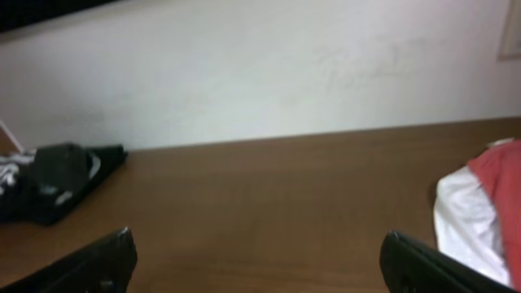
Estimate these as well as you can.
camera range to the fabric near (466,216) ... 36.6cm.
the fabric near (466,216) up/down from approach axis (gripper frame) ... Down by 17.2cm.
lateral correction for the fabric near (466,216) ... Right by 29.0cm.
